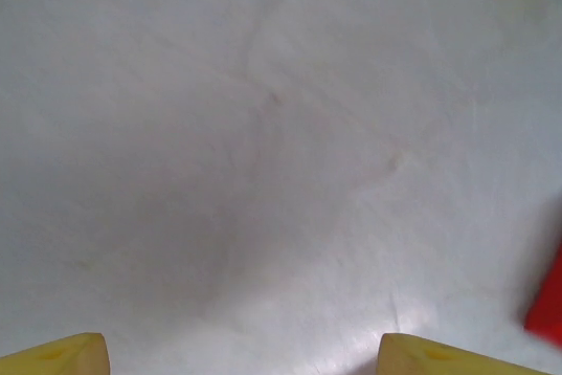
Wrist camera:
- To retreat from the red plastic brick near [554, 315], should a gripper at the image's centre head left or right in the picture?
= left
- If this photo were flipped horizontally, would the red plastic brick near [554, 315] appear on the right or left side of the gripper?
= left
